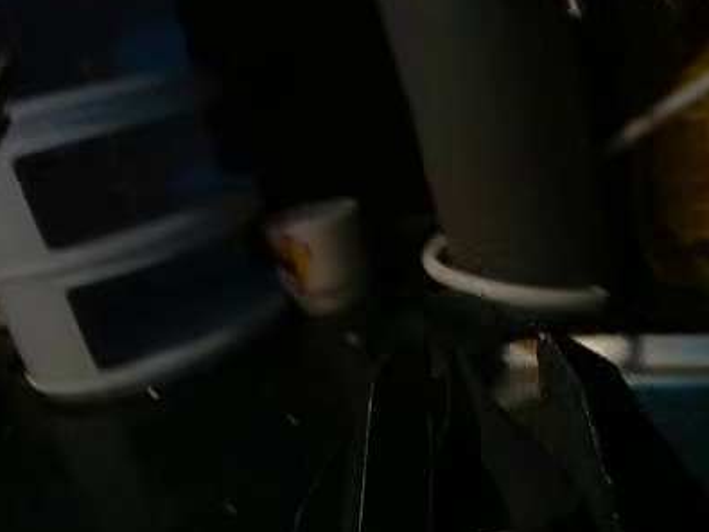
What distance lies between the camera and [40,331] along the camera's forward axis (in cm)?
56.1

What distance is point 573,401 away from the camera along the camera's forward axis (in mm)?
83

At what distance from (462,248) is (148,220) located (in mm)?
232

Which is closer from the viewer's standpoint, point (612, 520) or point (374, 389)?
point (612, 520)

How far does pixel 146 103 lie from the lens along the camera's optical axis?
0.54m

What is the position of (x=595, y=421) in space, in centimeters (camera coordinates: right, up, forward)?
(2.6, -1.7, 7.6)

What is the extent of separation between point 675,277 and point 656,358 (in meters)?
0.07

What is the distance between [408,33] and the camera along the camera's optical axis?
440 millimetres

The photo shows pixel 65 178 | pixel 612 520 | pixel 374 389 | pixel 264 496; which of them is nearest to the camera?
pixel 612 520

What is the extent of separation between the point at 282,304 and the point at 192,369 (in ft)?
0.30

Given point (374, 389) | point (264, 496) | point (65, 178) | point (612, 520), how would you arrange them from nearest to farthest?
point (612, 520) < point (374, 389) < point (264, 496) < point (65, 178)

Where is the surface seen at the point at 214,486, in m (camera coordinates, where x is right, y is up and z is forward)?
(-0.073, -0.116, 0.396)

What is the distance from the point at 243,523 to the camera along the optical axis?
0.35 m

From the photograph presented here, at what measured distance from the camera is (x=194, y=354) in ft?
1.85

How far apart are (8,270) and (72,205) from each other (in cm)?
7.1

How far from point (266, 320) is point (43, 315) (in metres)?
0.16

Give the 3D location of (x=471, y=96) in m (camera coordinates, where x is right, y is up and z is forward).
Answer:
(0.070, 0.101, 0.429)

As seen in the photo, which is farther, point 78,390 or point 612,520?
point 78,390

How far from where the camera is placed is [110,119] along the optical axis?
20.85 inches

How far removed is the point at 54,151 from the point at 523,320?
1.110ft

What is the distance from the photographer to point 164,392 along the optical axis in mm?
540

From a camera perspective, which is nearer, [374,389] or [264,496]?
[374,389]

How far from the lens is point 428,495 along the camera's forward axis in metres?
0.07
